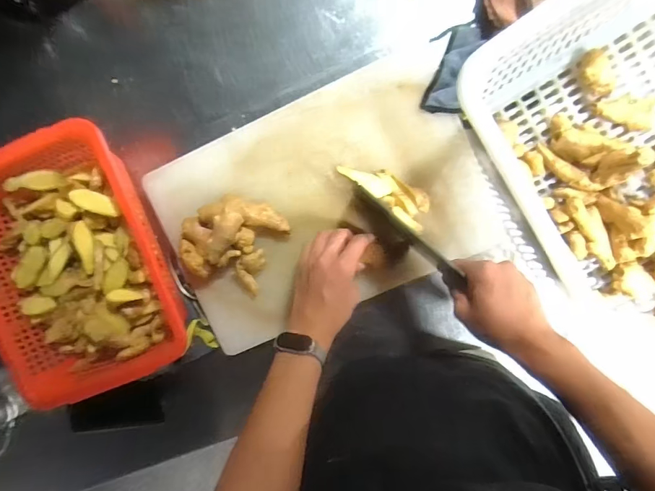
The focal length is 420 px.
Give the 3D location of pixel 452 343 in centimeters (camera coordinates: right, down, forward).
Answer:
(18.4, 14.4, 61.1)

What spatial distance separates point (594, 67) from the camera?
0.535 meters

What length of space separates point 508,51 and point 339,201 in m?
0.271

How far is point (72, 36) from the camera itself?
2.027ft

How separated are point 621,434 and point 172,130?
0.653 metres

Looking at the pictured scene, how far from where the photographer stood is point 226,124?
617 millimetres

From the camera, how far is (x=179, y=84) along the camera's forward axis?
24.47 inches

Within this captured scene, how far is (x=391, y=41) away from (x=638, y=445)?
53.4 centimetres

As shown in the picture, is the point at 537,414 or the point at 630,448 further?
the point at 537,414

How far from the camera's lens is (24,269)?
1.912 ft

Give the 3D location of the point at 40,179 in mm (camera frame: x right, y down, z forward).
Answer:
(-401, -92, 581)

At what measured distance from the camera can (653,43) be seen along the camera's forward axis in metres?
0.545

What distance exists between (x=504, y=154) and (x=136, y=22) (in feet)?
1.812

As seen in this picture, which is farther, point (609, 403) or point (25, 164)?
point (25, 164)

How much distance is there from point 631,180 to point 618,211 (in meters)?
0.076

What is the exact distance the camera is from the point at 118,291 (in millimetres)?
574

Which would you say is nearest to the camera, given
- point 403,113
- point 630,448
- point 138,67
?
point 630,448

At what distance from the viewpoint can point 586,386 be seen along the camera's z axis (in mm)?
381

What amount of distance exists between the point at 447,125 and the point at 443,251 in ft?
0.568

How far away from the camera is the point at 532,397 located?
1.619 feet

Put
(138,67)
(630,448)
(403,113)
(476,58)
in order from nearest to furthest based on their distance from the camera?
(630,448)
(476,58)
(403,113)
(138,67)

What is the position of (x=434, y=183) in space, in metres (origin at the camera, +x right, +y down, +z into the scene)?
(0.148, -0.085, 0.574)
